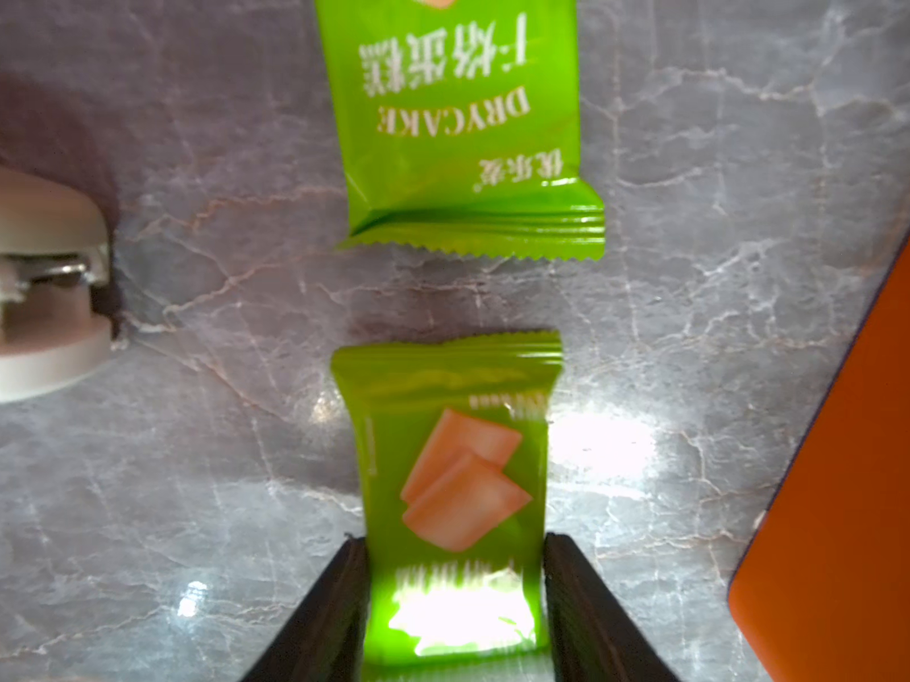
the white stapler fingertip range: 0.105 m
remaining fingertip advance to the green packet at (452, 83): 0.016 m
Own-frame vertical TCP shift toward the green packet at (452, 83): up
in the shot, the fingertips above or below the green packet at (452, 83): below
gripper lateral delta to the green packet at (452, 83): left by 0.001 m
